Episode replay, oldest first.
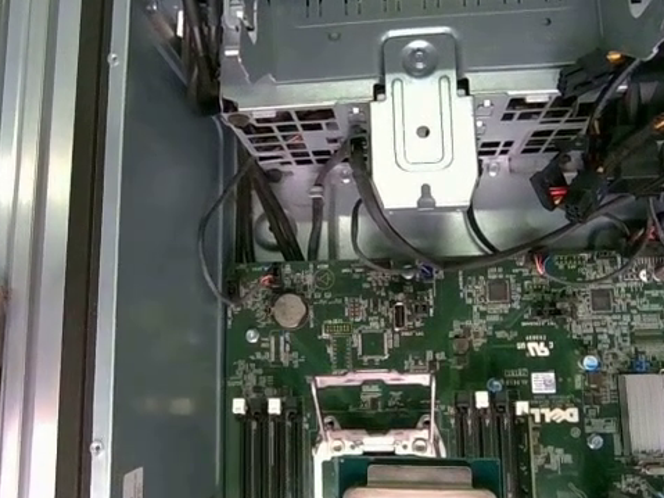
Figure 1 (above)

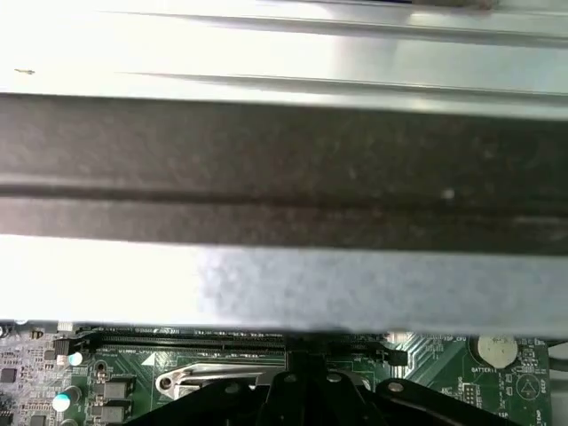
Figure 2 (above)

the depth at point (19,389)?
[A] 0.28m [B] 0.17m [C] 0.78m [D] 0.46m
[B] 0.17m
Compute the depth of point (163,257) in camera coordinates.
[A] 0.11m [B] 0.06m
[B] 0.06m
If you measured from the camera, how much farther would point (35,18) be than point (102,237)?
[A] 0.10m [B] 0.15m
[B] 0.15m
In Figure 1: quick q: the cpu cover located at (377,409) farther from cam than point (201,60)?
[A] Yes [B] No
[A] Yes
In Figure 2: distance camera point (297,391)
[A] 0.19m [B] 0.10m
[B] 0.10m
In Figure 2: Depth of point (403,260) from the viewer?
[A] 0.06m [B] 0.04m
[A] 0.06m
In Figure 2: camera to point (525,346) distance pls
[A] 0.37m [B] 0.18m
[B] 0.18m
